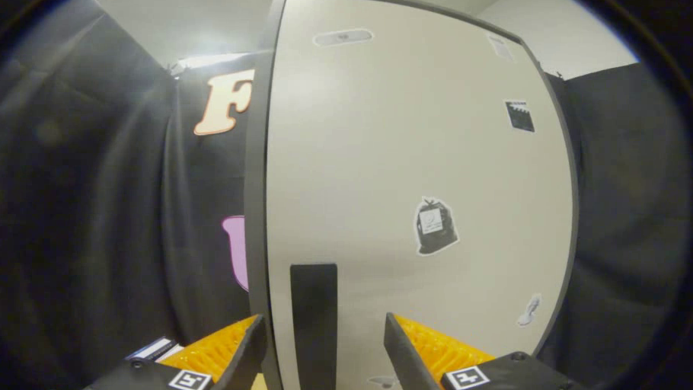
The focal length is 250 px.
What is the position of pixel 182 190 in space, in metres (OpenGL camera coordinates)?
(-0.514, 0.030, -0.667)

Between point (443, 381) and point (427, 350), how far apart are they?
0.101ft

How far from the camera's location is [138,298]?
493 mm

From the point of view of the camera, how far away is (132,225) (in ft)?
1.805

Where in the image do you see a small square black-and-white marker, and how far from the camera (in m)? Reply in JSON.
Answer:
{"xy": [191, 381], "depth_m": 0.048}

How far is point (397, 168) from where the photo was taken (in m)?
0.192

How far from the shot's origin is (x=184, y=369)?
5.9 cm

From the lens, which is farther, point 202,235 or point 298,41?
point 202,235

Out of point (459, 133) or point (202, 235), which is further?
point (202, 235)

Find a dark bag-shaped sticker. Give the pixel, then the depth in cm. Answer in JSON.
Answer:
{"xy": [435, 226], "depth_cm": 19.2}

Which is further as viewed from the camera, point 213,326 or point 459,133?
point 213,326

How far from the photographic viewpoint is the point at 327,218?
18.5cm

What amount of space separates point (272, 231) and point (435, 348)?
0.143 m

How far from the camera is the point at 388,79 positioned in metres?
0.199

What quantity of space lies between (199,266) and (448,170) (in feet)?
2.370

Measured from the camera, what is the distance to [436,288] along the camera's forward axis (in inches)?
7.46

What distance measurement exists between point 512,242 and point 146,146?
0.970 metres

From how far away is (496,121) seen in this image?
20.7 cm

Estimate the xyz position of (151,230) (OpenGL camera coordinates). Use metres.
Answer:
(-0.621, -0.113, -0.615)
